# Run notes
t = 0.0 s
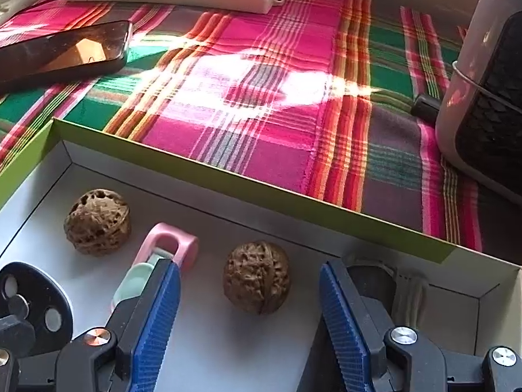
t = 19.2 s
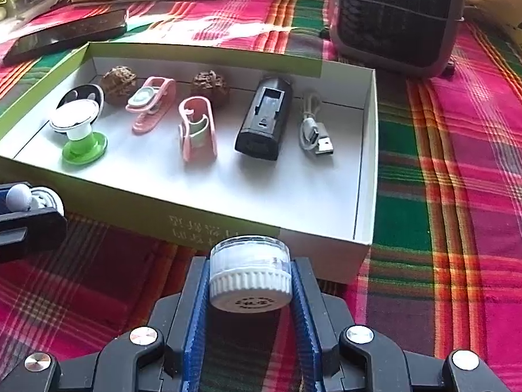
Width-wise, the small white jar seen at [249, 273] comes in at 2.6 cm.
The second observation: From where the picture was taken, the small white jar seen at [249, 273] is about 10.2 cm away.
